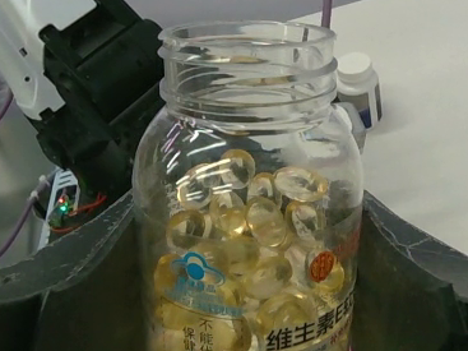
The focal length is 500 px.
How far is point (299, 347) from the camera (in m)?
0.100
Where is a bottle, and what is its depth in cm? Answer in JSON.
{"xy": [249, 180], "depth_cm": 9.7}
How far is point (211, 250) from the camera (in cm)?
9.4
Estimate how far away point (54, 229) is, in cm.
58.9
